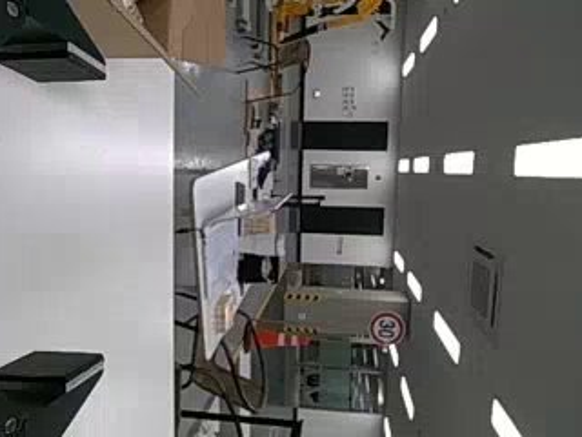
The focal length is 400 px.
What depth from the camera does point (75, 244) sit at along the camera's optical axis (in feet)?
1.517

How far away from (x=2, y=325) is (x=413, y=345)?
8.265m

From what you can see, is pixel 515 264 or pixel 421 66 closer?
pixel 515 264

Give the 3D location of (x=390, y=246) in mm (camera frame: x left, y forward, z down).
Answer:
(-2741, 10901, 781)

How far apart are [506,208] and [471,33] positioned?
101.06 inches

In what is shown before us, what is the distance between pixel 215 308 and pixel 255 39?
13.018ft

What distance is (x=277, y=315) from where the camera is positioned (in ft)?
27.832

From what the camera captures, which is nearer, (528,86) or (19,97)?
(19,97)

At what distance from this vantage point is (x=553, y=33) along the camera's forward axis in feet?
9.978

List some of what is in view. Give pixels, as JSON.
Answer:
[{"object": "carton", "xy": [197, 31]}]

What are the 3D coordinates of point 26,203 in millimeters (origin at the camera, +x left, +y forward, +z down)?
(268, 396, -16)

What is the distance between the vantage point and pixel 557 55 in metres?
2.987

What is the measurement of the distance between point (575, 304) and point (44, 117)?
3199 mm

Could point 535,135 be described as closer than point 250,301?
Yes

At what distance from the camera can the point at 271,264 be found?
5.677 ft

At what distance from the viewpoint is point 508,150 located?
12.483 ft

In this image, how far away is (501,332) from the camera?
379.2 cm

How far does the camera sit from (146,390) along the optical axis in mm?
623
